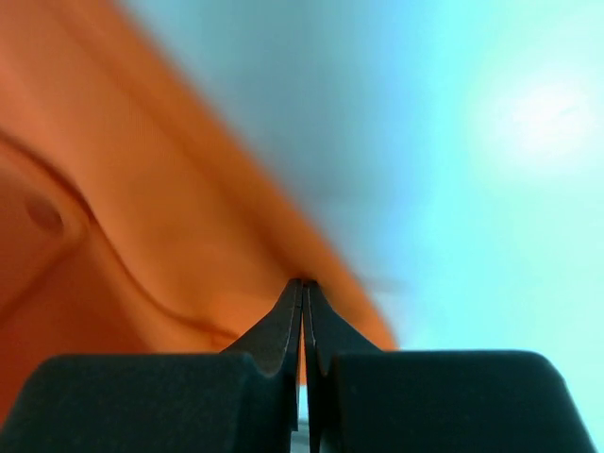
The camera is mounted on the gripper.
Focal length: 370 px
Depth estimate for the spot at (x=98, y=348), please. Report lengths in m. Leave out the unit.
0.178

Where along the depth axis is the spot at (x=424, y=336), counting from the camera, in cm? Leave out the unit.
18.1

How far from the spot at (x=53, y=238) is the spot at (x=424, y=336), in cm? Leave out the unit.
16.9

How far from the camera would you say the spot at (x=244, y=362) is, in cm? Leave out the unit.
3.4

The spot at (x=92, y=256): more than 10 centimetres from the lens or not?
Yes.

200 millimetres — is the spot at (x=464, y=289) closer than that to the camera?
Yes.

